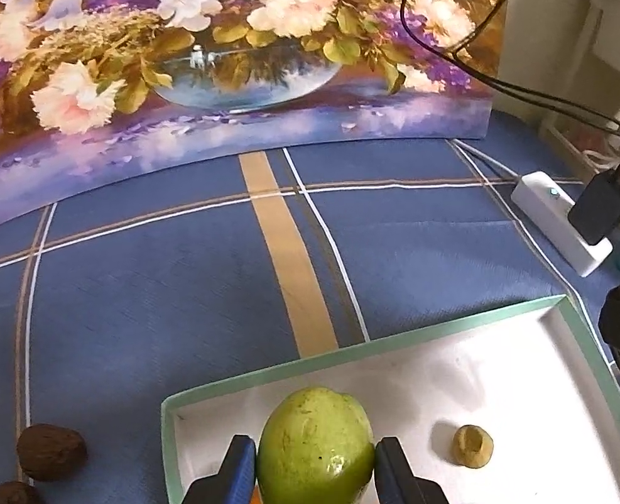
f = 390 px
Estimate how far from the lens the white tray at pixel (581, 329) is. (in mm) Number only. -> 231
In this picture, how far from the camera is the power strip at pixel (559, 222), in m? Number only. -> 0.316
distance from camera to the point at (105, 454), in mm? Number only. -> 179
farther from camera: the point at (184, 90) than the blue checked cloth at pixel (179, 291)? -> yes
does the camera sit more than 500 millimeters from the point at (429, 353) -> no
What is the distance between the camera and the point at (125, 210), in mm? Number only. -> 309
